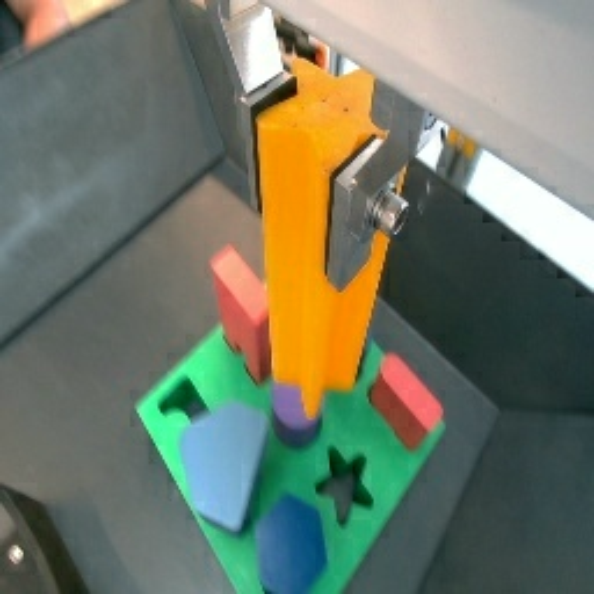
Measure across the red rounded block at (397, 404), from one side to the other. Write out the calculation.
True span ≈ 5.0 cm
Opposite edges: (384, 416), (423, 383)
Span in pixels = √((423 − 384)² + (416 − 383)²) = 51 px
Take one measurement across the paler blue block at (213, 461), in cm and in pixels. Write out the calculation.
True span ≈ 5.4 cm
Opposite edges: (182, 454), (256, 471)
Span in pixels = √((256 − 182)² + (471 − 454)²) = 76 px
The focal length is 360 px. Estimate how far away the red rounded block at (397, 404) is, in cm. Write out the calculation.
Depth = focal length × true span / span in pixels = 360 × 5.0 / 51 = 35.3 cm
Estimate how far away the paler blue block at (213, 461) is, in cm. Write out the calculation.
Depth = focal length × true span / span in pixels = 360 × 5.4 / 76 = 25.6 cm
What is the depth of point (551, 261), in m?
0.33
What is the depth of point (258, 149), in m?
0.14
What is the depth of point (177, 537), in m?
0.37
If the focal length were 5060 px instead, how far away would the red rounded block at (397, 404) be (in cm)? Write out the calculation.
Depth = focal length × true span / span in pixels = 5060 × 5.0 / 51 = 496.1 cm
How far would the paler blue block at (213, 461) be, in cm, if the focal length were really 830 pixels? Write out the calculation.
Depth = focal length × true span / span in pixels = 830 × 5.4 / 76 = 59.0 cm
